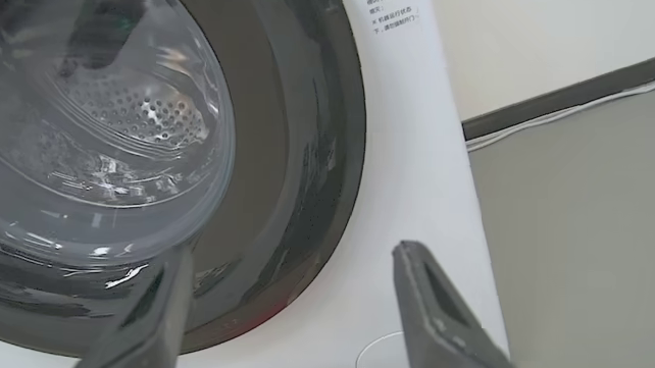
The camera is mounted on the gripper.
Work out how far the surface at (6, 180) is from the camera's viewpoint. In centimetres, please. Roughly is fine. 46
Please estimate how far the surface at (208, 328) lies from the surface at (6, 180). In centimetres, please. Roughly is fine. 24
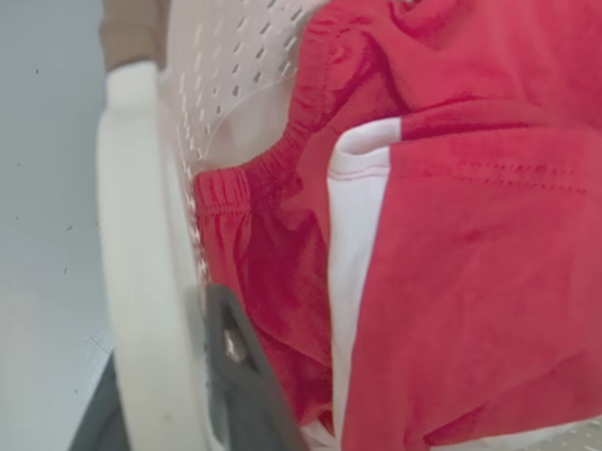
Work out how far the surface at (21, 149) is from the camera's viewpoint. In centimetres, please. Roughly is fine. 32
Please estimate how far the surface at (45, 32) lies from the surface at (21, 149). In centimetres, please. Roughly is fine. 8
